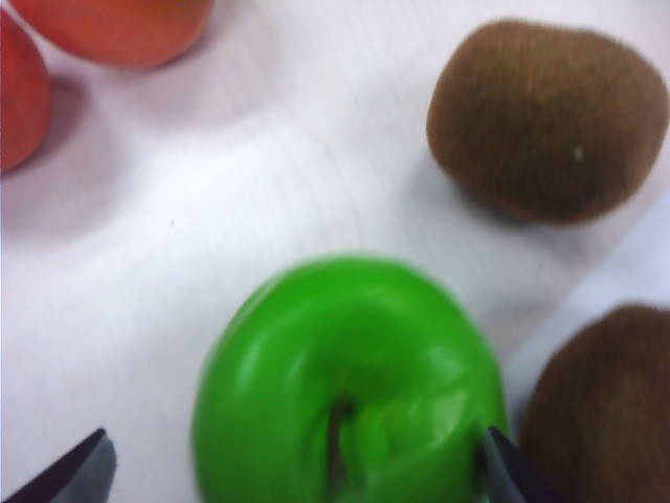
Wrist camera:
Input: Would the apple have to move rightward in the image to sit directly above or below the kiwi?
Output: Yes.
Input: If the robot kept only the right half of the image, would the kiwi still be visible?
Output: Yes.
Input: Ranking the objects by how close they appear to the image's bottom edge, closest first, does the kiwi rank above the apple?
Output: No.
